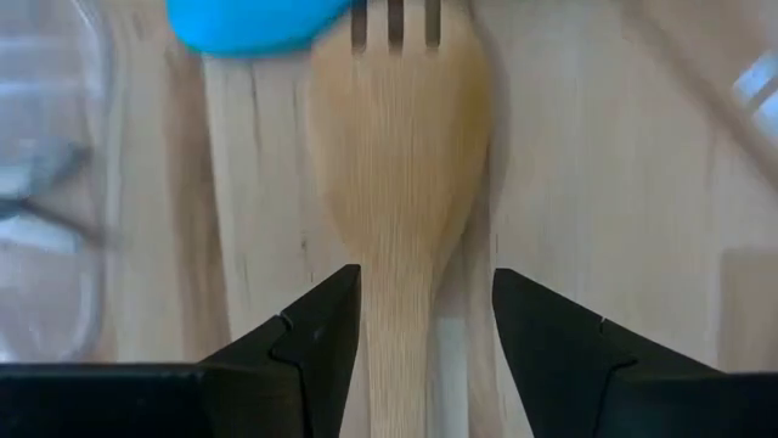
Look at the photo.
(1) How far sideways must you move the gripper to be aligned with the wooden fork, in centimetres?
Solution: 0.9 cm to the left
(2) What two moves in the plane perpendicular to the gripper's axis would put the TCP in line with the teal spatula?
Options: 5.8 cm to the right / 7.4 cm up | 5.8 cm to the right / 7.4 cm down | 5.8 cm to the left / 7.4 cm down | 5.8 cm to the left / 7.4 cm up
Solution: 5.8 cm to the left / 7.4 cm up
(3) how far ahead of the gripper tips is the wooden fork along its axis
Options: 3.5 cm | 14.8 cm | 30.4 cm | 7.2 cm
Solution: 3.5 cm
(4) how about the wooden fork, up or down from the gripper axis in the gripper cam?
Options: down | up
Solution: up
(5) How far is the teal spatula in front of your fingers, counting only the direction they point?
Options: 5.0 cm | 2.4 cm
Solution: 5.0 cm
